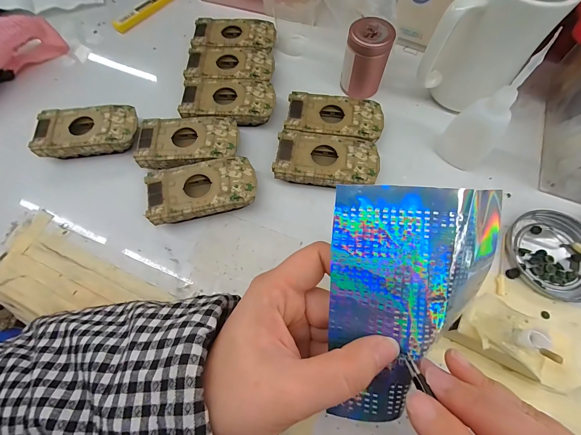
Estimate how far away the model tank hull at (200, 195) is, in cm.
26.5
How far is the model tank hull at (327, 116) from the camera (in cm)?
29.7
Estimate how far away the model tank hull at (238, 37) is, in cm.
34.6
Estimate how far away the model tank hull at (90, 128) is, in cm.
29.3
